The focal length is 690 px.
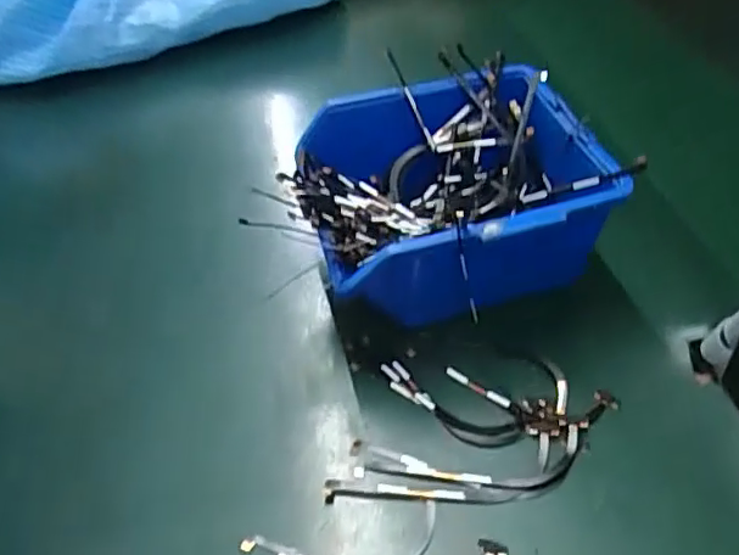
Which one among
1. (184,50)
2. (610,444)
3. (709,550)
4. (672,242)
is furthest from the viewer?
(672,242)

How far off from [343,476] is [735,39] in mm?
626

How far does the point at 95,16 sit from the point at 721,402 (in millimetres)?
449

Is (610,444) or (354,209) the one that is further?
(354,209)

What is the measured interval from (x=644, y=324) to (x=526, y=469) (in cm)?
9.2

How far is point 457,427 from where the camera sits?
0.867 feet

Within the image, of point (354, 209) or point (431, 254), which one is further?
point (354, 209)

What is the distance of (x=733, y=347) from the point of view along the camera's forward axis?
0.817 feet

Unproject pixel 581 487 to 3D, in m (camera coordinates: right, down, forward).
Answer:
(0.077, 0.076, 0.241)

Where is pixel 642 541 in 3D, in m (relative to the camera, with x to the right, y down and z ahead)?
(0.093, 0.089, 0.224)

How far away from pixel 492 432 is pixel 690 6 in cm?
57.2

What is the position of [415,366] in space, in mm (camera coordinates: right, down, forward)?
(20, 37, 286)

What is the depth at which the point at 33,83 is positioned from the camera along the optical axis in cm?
49.1

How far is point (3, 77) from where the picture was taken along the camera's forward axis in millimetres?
481

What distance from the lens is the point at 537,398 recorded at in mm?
268

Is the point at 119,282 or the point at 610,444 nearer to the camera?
the point at 610,444

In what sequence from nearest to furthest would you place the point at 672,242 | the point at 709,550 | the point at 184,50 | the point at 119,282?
the point at 709,550 < the point at 184,50 < the point at 119,282 < the point at 672,242

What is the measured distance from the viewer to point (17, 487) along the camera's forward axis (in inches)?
11.05

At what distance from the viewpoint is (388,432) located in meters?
0.27

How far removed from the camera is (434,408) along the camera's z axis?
271 mm

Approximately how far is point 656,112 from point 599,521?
52.0cm

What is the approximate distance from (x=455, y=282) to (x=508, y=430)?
61mm

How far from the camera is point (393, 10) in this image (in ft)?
1.84
